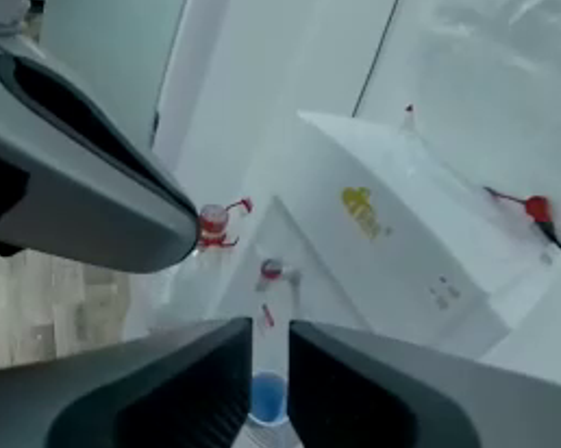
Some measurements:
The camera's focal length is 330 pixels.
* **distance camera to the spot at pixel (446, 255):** 22.3 centimeters.
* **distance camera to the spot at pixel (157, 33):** 65.0 centimeters.
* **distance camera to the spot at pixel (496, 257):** 23.6 centimeters.
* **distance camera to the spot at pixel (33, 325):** 77.4 centimeters.
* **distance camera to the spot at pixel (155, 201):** 9.8 centimeters.
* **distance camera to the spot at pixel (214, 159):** 87.2 centimeters.
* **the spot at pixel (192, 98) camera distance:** 72.6 centimeters.
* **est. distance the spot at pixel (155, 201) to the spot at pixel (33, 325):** 97.4 centimeters.
